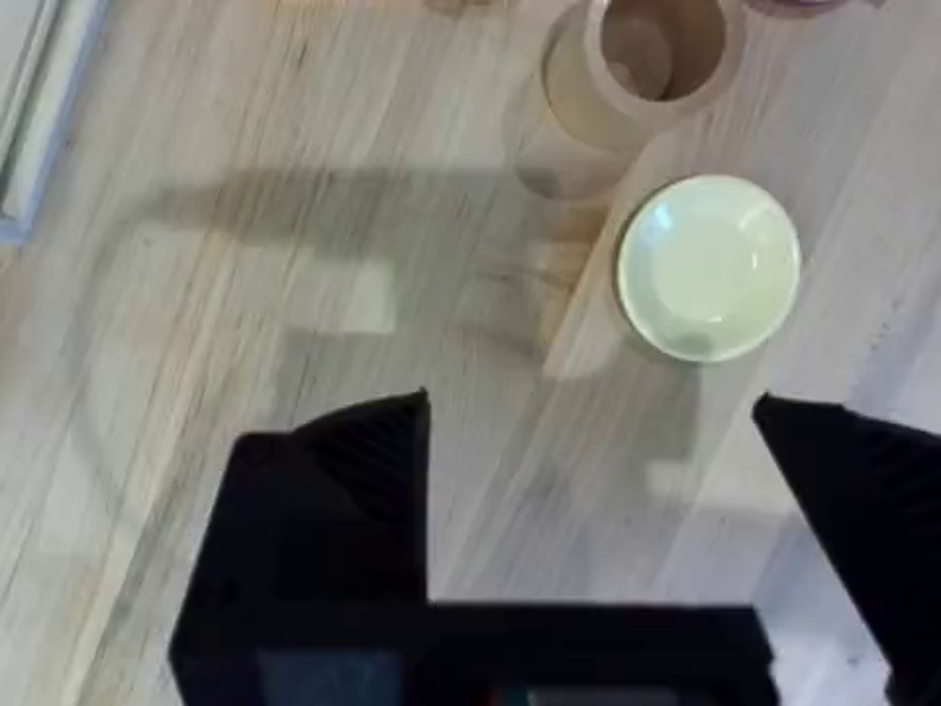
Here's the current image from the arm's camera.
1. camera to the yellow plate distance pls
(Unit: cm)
31.3
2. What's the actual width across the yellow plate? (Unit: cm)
8.1
